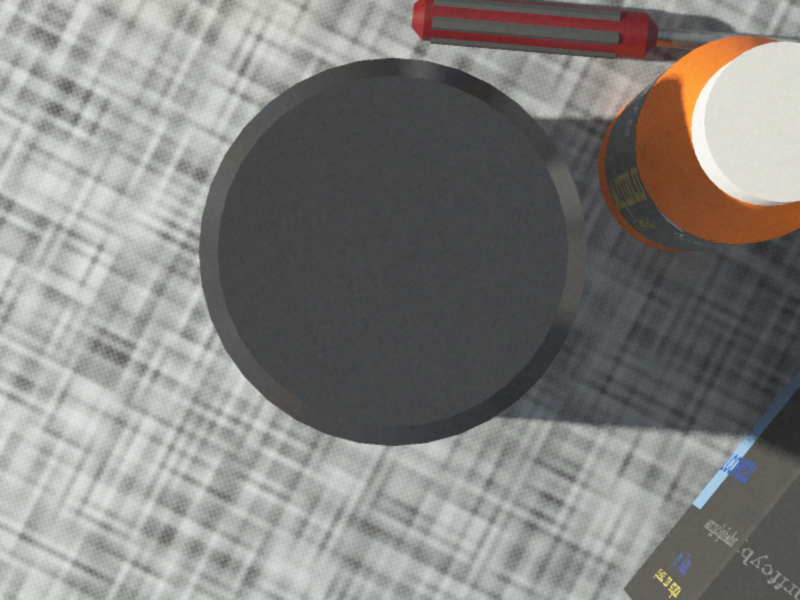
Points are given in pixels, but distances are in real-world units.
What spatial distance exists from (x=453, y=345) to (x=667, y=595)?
10.4 centimetres

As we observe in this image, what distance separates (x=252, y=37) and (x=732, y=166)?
0.15m

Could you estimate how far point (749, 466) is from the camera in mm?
396

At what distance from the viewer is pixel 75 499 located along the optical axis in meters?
0.42

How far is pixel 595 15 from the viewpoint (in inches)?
16.06

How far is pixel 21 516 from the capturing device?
42.0 centimetres

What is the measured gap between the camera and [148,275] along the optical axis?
420 mm

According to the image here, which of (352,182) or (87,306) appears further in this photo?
(87,306)

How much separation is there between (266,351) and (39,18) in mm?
152

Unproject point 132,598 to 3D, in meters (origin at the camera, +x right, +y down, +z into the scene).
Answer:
(-0.068, 0.076, 0.420)

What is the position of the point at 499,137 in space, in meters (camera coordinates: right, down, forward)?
(0.019, -0.031, 0.310)

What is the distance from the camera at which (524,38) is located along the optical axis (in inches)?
16.11

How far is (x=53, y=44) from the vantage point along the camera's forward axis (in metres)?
0.42

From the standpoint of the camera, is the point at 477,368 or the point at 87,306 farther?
the point at 87,306

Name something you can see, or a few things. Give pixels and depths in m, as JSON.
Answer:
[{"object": "can", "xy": [392, 251], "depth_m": 0.310}]

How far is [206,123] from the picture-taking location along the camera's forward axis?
42.0 centimetres

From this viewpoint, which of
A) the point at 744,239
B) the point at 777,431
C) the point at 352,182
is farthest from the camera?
the point at 777,431
